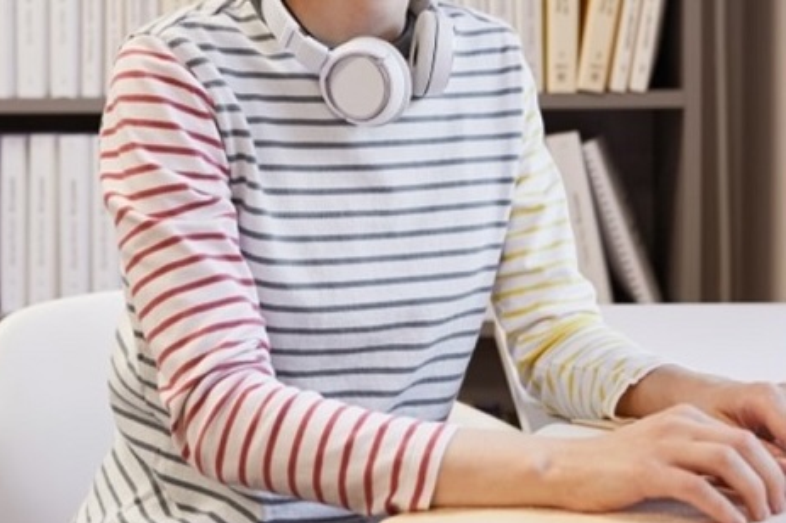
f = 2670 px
(1) How far away does the headphone ear cup near x=365, y=82 sit from the point where this was shot?
Solution: 2.23 m
(2) Judge whether point x=457, y=182 lies more than 1 m away from the camera. Write 1 for yes and 0 for no.
Solution: 1
(3) Tell me the distance from the viewpoint to the red striped sleeve near x=226, y=311.
Solution: 2.12 m
(4) Tell me the distance from the viewpoint to point x=432, y=160.
Solution: 2.32 m
(5) Taking 1 m as the threshold, is the yellow striped sleeve near x=557, y=296 beyond it from the camera? Write 1 for yes and 0 for no.
Solution: 1
(6) What's the distance from my viewpoint to point x=518, y=238?
Solution: 2.41 m
(7) Depth reading at point x=445, y=206?
Solution: 2.32 m
